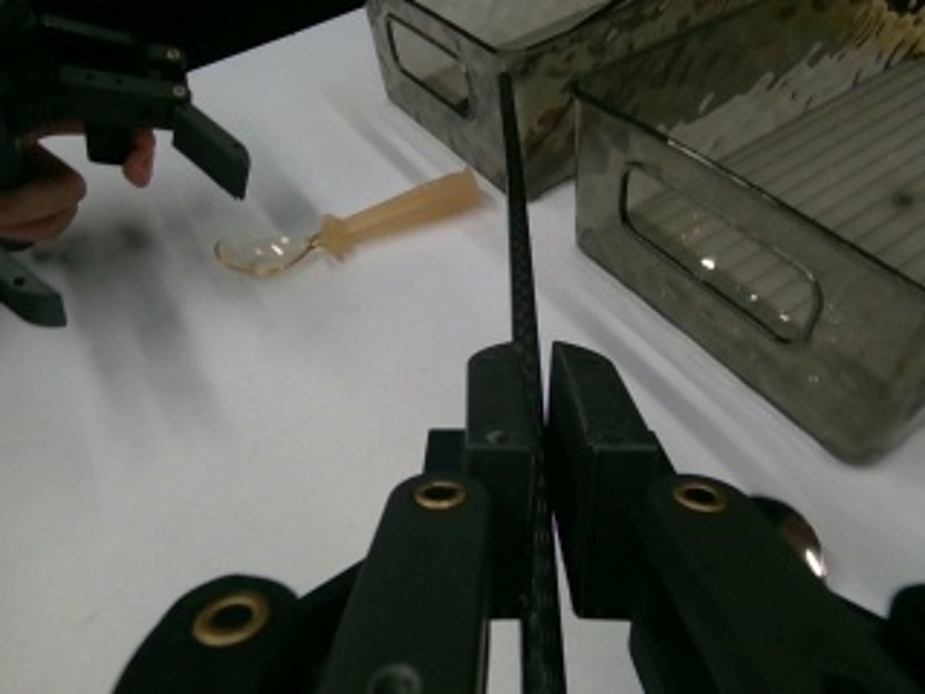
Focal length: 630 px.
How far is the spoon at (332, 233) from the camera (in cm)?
31.4
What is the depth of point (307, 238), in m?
0.31
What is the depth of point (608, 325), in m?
0.26
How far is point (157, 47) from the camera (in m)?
0.28
